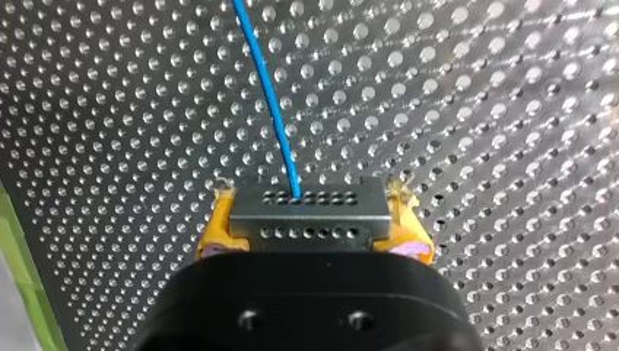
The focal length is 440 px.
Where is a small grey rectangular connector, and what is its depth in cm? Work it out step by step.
Location: (329, 221)
Opposite edges: (229, 218), (388, 213)
Size in the image = sqrt((388 - 229)^2 + (218 - 213)^2) = 159 px
Physical size ≈ 4.3 cm
Distance from the camera = focal length * physical size / size in the image = 440 * 4.3 / 159 = 11.9 cm
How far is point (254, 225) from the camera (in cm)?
11.8
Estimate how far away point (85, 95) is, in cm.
36.6
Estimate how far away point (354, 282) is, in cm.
8.2
